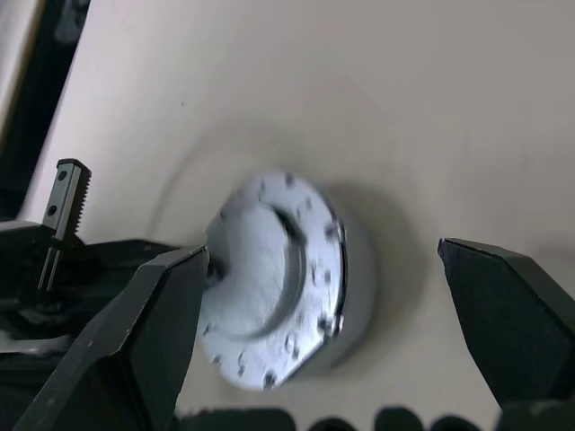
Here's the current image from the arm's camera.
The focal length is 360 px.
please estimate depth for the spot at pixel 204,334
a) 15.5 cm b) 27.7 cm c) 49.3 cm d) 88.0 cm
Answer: a
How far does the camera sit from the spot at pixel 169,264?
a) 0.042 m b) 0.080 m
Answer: b
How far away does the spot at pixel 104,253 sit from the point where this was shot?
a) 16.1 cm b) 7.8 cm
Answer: a
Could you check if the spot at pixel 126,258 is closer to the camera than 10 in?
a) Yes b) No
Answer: a
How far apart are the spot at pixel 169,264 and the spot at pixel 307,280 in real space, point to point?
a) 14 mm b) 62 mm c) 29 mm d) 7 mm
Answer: b
